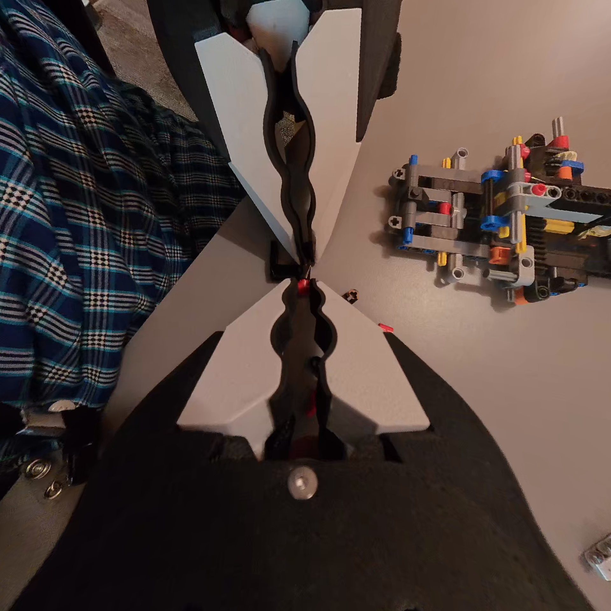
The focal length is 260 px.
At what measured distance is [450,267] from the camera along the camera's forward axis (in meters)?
0.150

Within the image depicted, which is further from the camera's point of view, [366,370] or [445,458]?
[366,370]

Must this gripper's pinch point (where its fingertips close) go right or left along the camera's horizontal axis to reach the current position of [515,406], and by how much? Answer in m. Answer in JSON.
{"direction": "right", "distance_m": 0.118}

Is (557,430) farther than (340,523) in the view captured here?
Yes

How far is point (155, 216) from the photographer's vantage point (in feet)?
0.515

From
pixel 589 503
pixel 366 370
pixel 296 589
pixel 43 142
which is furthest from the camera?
pixel 589 503

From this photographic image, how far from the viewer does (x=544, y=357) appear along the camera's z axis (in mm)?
150

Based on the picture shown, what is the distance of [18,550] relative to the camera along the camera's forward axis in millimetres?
130

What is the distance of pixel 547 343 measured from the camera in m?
0.151

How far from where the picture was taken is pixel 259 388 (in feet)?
0.238

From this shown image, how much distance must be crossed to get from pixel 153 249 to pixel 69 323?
6.1 centimetres

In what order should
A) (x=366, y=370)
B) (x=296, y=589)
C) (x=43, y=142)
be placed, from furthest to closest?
1. (x=43, y=142)
2. (x=366, y=370)
3. (x=296, y=589)

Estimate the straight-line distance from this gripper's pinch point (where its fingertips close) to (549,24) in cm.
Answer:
27.2

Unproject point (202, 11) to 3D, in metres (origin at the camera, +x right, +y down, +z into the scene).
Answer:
(-0.037, -0.107, 0.093)

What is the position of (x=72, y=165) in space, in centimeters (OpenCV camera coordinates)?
(-11.0, -6.6, 12.1)

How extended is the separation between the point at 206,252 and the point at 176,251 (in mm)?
30

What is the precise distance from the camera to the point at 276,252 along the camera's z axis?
0.158 meters

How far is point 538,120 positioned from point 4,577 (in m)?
0.411

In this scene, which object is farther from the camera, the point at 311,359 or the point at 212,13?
the point at 311,359

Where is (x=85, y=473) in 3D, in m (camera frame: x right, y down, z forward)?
(-0.099, 0.076, 0.116)

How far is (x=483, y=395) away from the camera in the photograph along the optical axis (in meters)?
0.146

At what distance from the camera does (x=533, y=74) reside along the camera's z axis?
0.185 m

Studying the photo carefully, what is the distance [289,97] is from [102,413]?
199 mm

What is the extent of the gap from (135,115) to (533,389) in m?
0.342

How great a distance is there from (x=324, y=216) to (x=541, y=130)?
0.576ft

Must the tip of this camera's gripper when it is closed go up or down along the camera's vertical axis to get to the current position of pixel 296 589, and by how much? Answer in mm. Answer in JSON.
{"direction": "down", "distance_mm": 57}

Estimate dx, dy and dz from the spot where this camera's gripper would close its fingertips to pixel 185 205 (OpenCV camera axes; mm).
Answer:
(-99, -67, 58)
